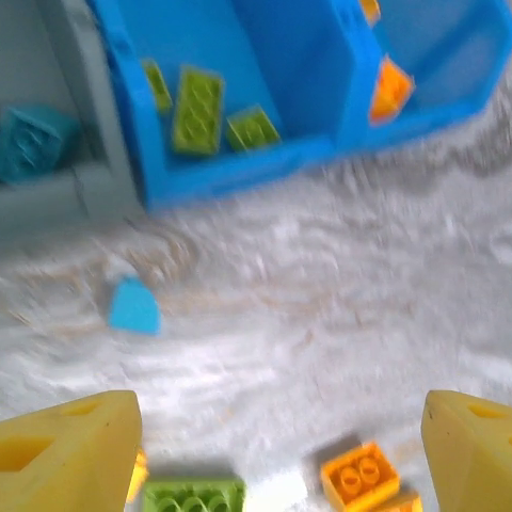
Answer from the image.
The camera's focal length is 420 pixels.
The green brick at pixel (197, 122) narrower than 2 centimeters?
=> no
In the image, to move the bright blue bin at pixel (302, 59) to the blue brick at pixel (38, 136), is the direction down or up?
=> down
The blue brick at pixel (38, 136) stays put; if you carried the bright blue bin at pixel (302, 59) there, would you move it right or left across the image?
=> left
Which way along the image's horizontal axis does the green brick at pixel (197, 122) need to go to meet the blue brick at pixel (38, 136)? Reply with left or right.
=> left
